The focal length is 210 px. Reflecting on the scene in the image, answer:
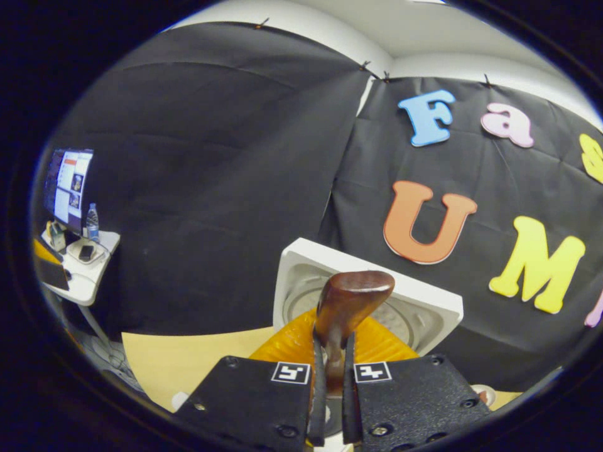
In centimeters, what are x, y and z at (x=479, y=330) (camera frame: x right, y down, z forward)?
(55.7, 39.0, 36.8)

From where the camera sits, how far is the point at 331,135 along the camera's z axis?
0.792m

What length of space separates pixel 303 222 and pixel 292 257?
0.663 metres

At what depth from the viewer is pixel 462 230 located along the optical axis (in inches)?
19.87

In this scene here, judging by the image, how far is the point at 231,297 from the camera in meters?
0.891

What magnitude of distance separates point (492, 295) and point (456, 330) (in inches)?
7.04

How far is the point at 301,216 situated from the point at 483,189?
0.731 m

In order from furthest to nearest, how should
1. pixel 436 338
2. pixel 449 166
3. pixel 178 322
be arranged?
pixel 178 322 > pixel 449 166 > pixel 436 338

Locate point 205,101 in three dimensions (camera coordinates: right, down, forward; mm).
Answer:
(-451, -612, 645)

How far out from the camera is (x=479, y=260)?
446 mm

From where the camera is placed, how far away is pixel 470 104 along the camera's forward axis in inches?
18.55

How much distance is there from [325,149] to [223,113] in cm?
50.0

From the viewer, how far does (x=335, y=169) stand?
882 millimetres

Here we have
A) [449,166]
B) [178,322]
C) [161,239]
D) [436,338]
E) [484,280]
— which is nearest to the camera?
[436,338]

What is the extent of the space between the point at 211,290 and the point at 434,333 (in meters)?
1.013

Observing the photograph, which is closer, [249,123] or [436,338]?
[436,338]

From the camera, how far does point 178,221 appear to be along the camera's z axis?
0.782 meters

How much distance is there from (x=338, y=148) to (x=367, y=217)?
385 millimetres

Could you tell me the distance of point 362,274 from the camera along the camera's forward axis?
0.081 metres

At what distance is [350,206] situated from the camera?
82.9 cm

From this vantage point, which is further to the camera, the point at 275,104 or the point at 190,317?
the point at 190,317

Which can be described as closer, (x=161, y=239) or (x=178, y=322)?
(x=161, y=239)

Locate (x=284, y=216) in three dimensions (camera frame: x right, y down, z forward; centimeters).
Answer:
(-6.6, -4.3, 79.7)
